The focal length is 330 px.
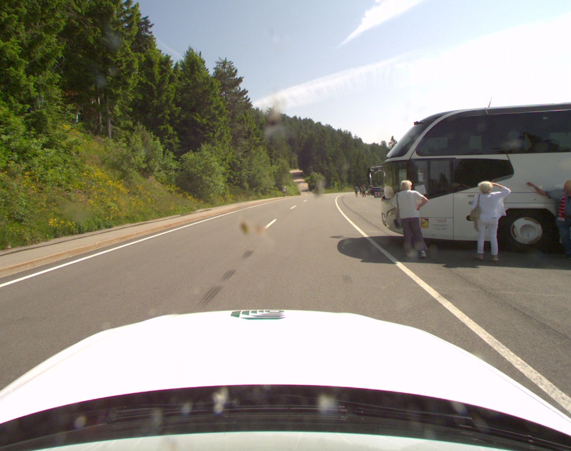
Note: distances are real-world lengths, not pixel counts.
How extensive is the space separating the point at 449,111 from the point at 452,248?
329cm

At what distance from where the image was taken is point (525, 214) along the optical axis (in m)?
8.01

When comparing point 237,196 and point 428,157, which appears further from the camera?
point 237,196

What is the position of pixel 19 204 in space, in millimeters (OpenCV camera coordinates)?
(-8411, -612, 9518)

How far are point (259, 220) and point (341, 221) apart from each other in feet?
12.1

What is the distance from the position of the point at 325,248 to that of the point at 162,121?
26.6 meters

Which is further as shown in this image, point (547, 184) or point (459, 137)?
point (459, 137)

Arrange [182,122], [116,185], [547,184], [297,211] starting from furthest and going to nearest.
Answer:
[182,122]
[297,211]
[116,185]
[547,184]

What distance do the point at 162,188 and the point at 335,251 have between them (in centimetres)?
1848

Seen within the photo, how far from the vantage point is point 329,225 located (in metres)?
13.3

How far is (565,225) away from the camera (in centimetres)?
766

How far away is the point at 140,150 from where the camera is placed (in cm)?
1954

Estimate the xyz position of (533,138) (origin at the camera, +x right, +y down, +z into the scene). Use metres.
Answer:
(7.01, -2.50, 9.89)

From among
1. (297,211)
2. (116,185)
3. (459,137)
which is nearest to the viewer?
(459,137)

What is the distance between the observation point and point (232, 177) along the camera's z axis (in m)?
42.2

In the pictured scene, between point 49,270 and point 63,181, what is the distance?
29.1 feet

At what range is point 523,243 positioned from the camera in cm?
809

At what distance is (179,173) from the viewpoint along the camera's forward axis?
28156mm

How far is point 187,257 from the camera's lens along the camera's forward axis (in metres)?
7.20

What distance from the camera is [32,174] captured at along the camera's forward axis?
11.6 m

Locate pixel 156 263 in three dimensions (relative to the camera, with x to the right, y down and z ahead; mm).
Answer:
(-2656, 758, 6554)

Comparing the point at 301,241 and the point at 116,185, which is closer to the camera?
the point at 301,241

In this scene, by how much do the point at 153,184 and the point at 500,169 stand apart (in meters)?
20.0
